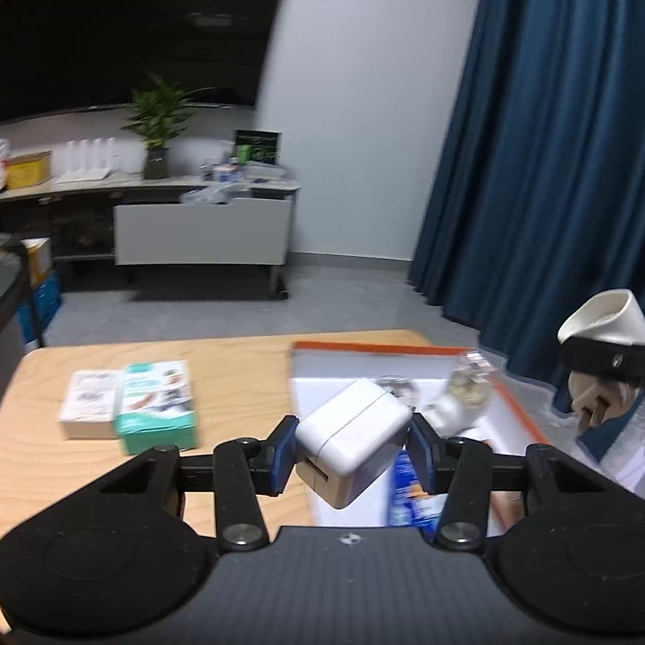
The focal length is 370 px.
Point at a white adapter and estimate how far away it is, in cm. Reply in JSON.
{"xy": [355, 435], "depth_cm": 12.6}
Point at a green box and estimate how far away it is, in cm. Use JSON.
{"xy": [157, 413], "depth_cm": 29.5}
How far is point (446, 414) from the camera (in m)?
0.362
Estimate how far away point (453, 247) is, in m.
1.609
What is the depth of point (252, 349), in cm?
46.7
